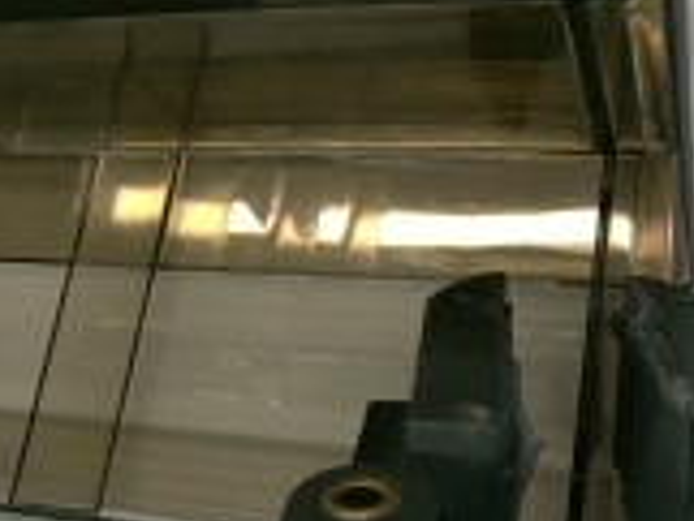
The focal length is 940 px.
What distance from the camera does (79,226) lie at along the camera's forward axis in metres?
0.158

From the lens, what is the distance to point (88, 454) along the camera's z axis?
14.7 centimetres

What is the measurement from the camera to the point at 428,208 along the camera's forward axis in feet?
0.418

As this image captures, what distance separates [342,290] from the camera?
13.1cm

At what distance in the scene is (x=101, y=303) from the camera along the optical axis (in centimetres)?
15.2

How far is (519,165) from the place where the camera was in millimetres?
122

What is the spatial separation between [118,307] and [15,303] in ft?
0.068

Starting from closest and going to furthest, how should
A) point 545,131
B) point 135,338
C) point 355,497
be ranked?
point 355,497, point 545,131, point 135,338

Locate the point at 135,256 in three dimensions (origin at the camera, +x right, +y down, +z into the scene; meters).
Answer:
(-0.032, 0.000, 0.150)

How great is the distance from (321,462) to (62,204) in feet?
0.219

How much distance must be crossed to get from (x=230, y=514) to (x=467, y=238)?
48 mm

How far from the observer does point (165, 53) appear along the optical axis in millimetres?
157

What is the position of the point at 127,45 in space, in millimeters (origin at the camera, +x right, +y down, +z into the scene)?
(-35, -35, 162)

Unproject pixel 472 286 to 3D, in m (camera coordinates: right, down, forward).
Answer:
(0.013, 0.003, 0.097)

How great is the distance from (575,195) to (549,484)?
37 millimetres

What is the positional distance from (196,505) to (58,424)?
0.032 metres

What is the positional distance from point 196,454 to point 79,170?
0.054m

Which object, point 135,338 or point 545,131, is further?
point 135,338

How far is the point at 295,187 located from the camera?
14.0 cm

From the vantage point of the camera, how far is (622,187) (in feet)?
0.374

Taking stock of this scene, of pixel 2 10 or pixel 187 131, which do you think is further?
pixel 187 131

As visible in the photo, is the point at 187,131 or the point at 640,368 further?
the point at 187,131

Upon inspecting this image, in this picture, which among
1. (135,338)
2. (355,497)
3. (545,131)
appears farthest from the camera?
(135,338)
